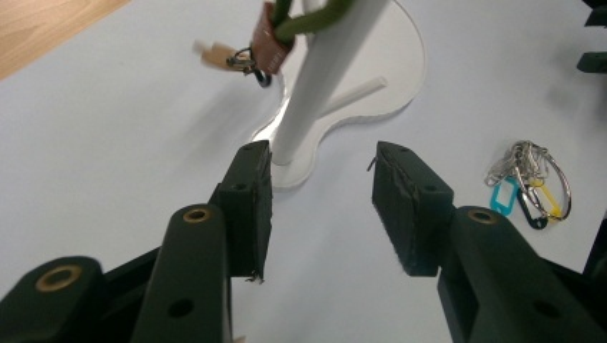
1. Estimate, in the real 3D scene, the distance from the brown tag located at (269, 49) to the surface at (245, 305). Answer in centimetres. Roughly is fine. Say it as you would aloud.
Nineteen centimetres.
2. Depth reading at the post located at (322, 79) (centimetres)? Roughly is fine. Say it as you would aloud.
Fourteen centimetres.
3. So how far away from us is the brown tag located at (269, 49) in this picture (centimetres)? Roughly is fine. Say it as you would aloud.
Fourteen centimetres.
